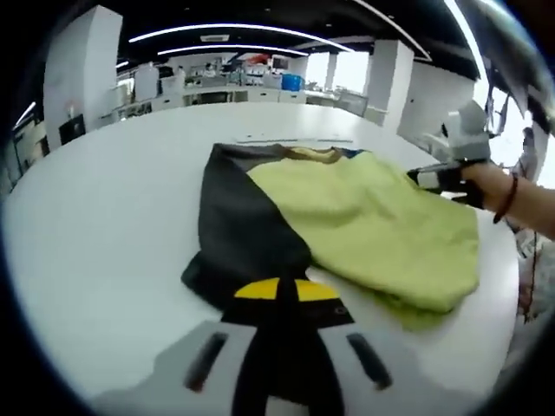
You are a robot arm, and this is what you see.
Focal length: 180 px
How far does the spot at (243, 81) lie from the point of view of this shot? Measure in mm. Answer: 4618 mm from the camera.
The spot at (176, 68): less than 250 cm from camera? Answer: No
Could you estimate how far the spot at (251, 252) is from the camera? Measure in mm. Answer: 129 mm.
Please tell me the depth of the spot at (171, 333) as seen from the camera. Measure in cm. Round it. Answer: It's 8 cm away.
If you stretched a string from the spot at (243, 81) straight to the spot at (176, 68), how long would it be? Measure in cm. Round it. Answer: Roughly 239 cm in a straight line.
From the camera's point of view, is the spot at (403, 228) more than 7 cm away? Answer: Yes
